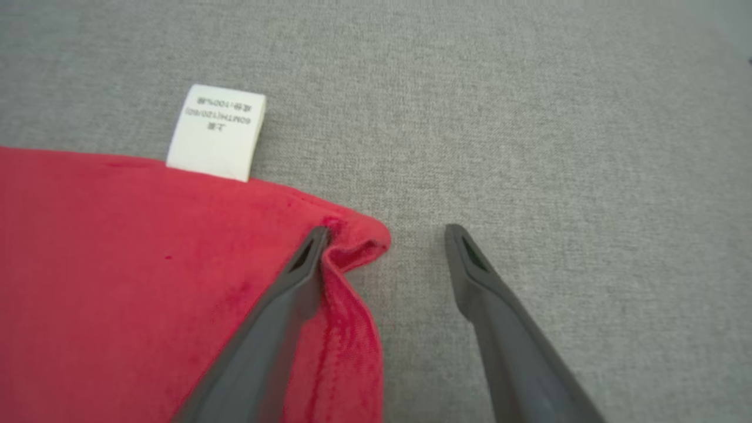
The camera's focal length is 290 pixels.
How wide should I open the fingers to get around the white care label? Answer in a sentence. The breadth of the white care label is about 2.8 centimeters.
